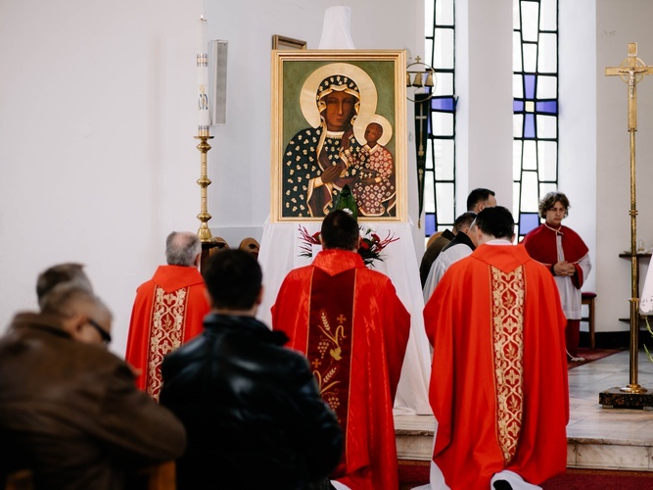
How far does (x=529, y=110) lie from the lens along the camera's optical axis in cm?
1292

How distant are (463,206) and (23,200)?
647 centimetres

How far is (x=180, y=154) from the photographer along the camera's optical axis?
7.58 m

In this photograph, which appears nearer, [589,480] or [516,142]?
[589,480]

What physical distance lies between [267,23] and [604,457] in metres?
4.71

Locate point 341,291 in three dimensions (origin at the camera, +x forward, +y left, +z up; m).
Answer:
(5.43, -0.08, -0.26)

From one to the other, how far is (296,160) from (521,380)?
2.36 metres

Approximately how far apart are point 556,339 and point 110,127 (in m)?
3.79

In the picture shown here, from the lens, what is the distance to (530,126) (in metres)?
12.9

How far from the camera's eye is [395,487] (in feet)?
17.7

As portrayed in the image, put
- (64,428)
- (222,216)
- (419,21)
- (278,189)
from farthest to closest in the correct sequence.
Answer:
(419,21) > (222,216) > (278,189) > (64,428)

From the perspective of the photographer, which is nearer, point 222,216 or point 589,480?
point 589,480

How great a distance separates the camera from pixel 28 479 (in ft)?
7.65

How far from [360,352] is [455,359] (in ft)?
1.85

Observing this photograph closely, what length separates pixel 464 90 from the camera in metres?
12.3

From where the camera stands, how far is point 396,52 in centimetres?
688

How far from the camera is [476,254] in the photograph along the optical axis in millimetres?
5543

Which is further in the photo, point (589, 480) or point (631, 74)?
point (631, 74)

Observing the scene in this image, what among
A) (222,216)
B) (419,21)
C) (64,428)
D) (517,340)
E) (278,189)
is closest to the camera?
(64,428)

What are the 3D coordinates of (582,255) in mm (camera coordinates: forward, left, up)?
(10503, -2774, -112)

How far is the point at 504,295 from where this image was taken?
18.1ft

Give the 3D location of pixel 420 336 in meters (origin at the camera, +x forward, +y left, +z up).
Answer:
(6.81, -0.66, -0.64)

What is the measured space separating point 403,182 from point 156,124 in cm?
204
